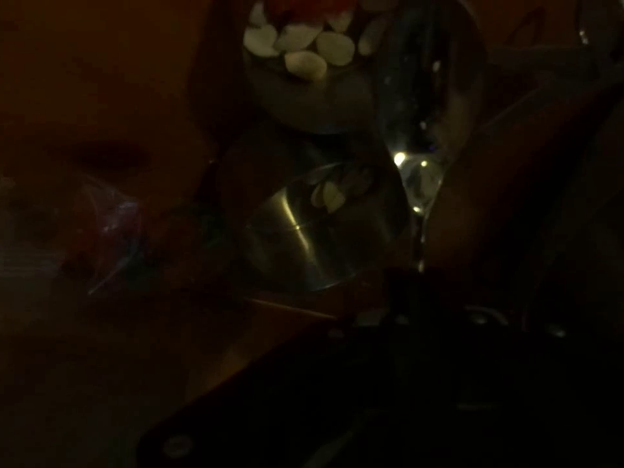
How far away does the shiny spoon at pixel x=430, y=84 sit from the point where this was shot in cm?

Approx. 12.9 centimeters.

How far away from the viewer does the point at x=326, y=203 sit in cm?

Approx. 24.0 centimeters.

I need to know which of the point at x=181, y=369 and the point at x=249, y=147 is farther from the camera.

The point at x=181, y=369.

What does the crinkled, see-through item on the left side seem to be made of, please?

It seems to be made of thin, clear plastic.

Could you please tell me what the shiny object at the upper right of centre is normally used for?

Scooping, stirring or serving food

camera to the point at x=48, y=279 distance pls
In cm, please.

Approx. 20.5 centimeters.

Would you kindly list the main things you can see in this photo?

A spoon, a shiny round container, pale flat oval pieces, clear plastic and a dark gripper

